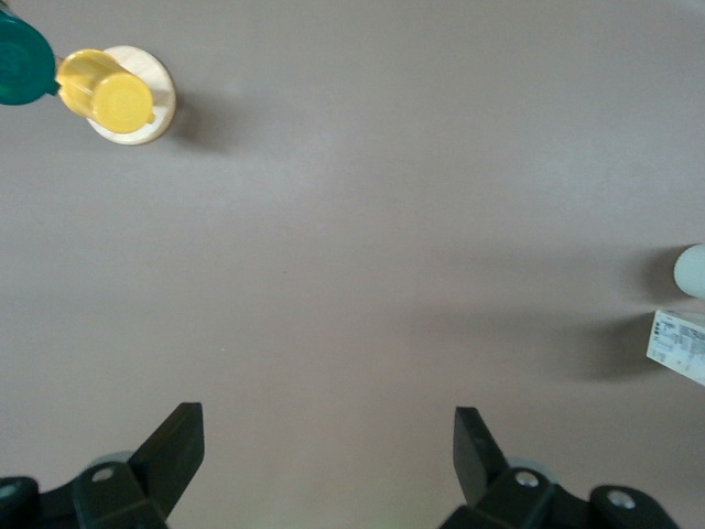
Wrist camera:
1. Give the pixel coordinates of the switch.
This photo doesn't show any switch.
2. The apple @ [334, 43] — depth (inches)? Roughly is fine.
This image doesn't seem to have an apple in it.
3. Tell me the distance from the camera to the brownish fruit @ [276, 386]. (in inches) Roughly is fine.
I'd need a view that shows the brownish fruit, and this one doesn't.
